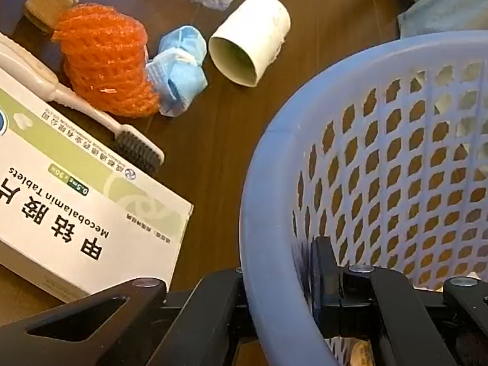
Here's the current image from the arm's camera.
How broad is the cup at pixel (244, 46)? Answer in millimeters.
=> 56 mm
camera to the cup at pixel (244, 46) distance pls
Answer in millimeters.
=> 385 mm
